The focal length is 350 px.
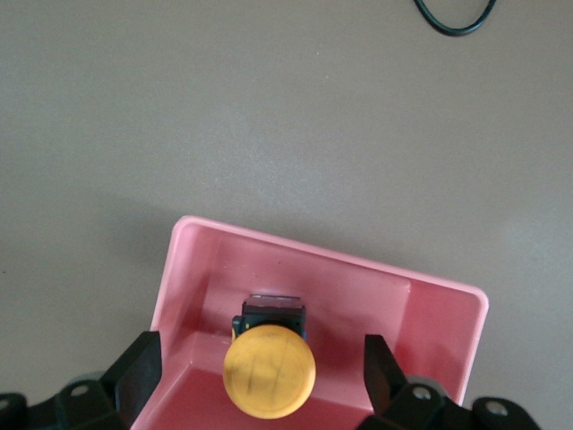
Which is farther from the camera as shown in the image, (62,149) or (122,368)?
(62,149)

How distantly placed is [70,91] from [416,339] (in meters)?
0.263

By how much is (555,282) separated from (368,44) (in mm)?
197

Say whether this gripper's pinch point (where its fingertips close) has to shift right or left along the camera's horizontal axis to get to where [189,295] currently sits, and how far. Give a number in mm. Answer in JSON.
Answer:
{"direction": "left", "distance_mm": 43}

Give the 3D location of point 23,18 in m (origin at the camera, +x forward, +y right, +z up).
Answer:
(0.218, -0.168, 0.125)

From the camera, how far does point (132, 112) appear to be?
21.9cm

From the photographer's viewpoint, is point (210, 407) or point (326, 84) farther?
point (326, 84)

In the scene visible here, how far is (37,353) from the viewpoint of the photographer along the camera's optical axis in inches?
8.73

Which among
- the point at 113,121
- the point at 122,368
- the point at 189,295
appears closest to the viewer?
the point at 122,368

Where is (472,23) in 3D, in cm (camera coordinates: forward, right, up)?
(22.0, 11.8, 12.4)

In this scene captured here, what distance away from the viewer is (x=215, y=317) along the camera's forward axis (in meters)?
0.221

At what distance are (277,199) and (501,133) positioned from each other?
0.494 feet

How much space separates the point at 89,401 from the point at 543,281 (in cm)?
25.6

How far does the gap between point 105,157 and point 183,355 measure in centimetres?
13.3

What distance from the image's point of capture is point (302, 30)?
0.219 metres

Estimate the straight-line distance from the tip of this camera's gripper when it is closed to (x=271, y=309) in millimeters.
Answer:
26

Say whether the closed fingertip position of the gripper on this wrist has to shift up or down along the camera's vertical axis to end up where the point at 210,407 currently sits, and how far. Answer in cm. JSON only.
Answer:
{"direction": "down", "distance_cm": 4.6}

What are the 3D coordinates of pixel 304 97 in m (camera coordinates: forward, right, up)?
(0.220, 0.010, 0.076)

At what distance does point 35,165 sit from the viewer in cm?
22.0

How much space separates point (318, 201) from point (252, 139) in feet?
0.189

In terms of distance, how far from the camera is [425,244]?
222mm

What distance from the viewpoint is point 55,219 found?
220 millimetres

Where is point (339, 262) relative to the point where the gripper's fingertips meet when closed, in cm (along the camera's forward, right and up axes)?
(5.8, 4.3, 3.0)

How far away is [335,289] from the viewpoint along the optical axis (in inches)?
8.71

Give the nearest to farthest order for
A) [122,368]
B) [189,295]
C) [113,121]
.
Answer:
[122,368] → [189,295] → [113,121]

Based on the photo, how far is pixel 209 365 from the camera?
22.0 centimetres
